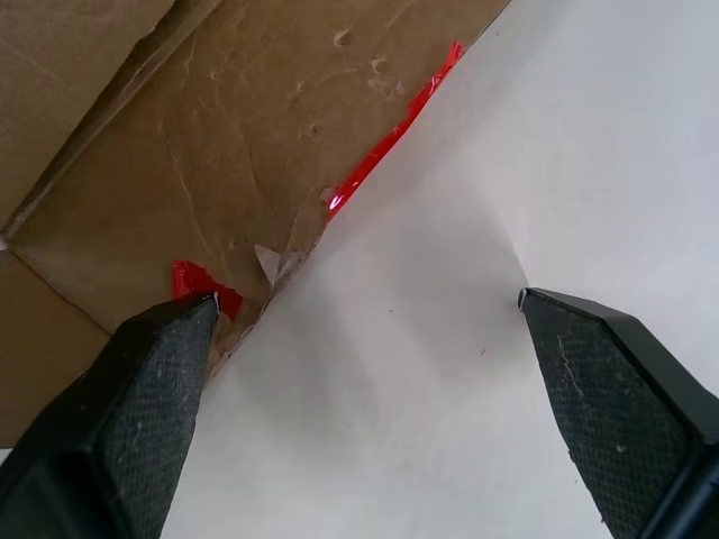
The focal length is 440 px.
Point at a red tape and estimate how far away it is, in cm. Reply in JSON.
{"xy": [340, 195], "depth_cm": 10.0}
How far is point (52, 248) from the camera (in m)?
0.11
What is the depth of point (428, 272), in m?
0.11
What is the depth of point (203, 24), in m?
0.10
